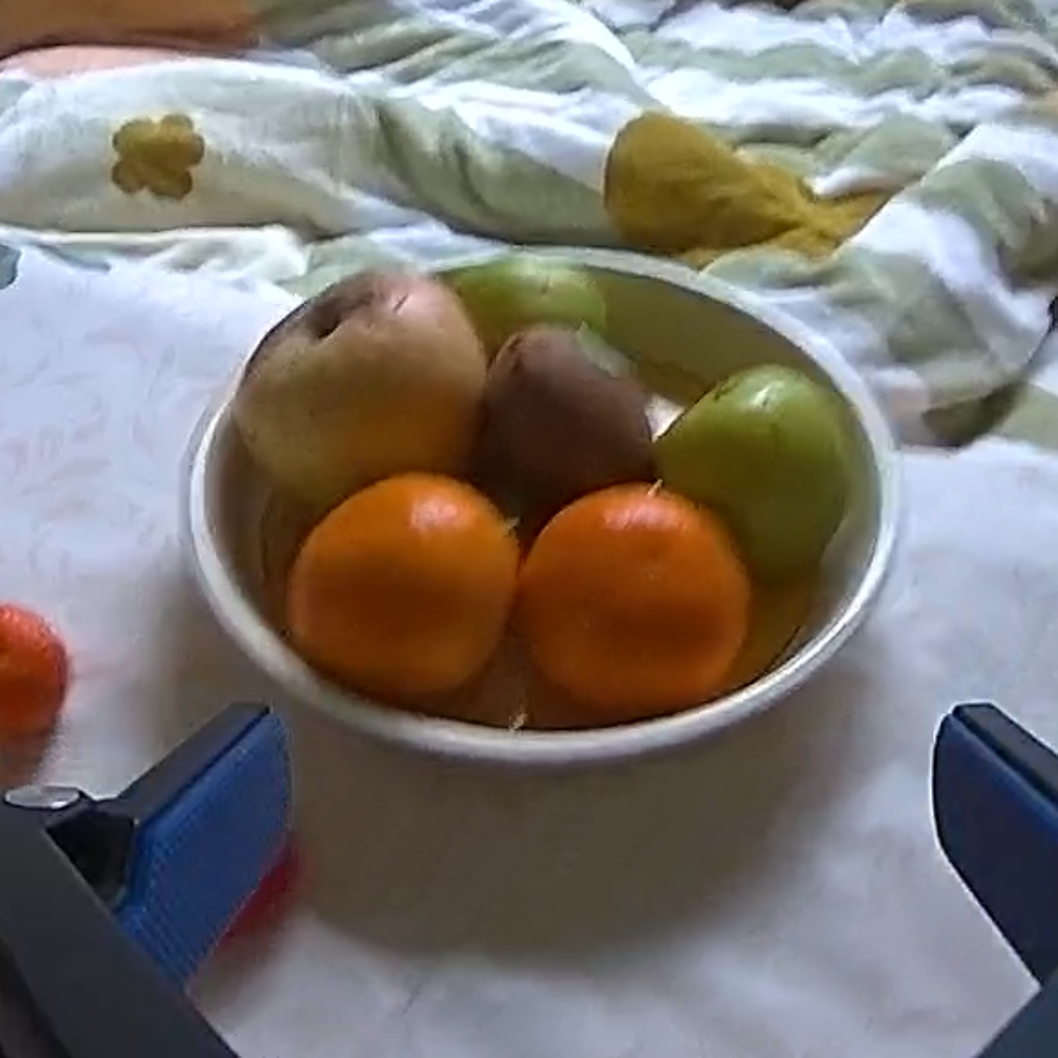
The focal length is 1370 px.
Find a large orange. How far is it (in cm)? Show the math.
Location: (403, 572)
Edge pixels: (374, 696), (429, 474)
Size in pixels = √((429 - 374)² + (696 - 474)²) = 229 px
Real size ≈ 5.4 cm
Depth = focal length × real size / size in pixels = 1370 × 5.4 / 229 = 32.3 cm
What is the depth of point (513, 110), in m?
0.849
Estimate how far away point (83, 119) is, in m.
0.830
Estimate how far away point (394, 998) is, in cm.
27.9
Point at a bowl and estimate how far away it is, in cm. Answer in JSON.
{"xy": [689, 332], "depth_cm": 42.6}
